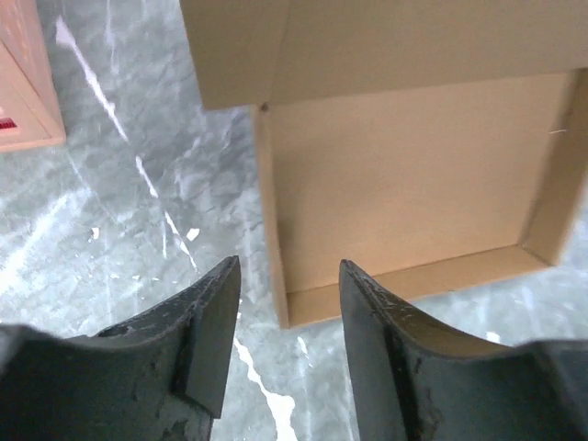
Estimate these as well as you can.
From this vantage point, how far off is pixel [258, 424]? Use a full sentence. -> Measured from the camera, pixel [258, 424] is 21.9 centimeters away.
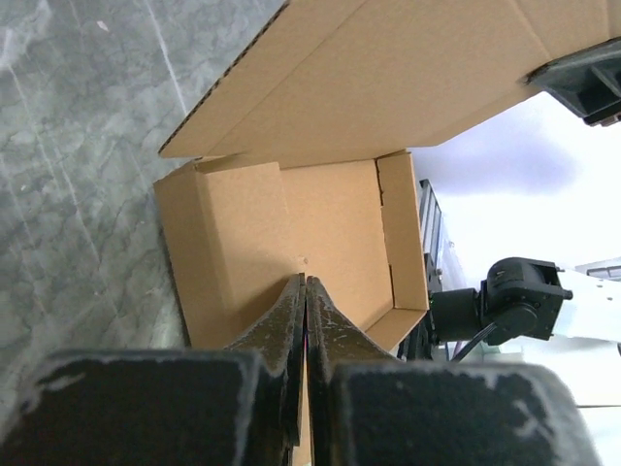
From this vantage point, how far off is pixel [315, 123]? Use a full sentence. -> Measured from the camera, pixel [315, 123] is 15.2 centimeters away.
